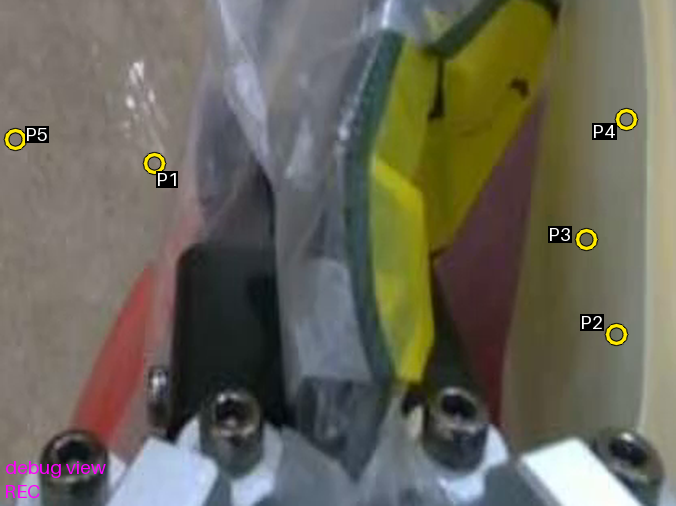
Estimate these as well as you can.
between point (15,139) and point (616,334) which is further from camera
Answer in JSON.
{"answer": "point (15,139)"}
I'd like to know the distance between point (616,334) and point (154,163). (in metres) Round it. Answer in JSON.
{"answer_m": 0.50}
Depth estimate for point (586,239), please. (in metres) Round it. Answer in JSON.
{"answer_m": 0.14}
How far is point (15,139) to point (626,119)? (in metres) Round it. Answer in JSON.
{"answer_m": 0.51}
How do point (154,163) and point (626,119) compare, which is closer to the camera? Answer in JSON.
{"answer": "point (626,119)"}
